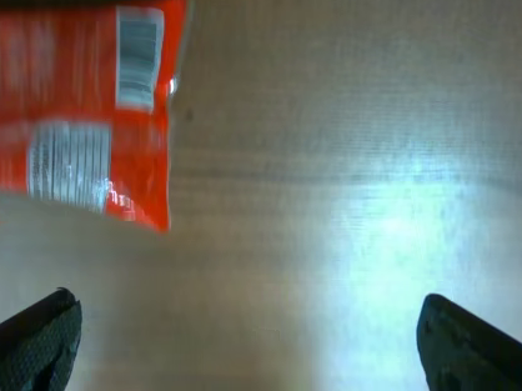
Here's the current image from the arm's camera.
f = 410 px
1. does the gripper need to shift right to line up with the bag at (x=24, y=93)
Nope
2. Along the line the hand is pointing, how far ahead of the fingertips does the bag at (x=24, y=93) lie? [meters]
0.118 m
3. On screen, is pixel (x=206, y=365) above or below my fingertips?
Below
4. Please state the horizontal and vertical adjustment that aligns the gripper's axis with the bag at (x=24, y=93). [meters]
Left: 0.108 m and up: 0.022 m
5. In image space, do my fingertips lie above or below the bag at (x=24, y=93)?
Below
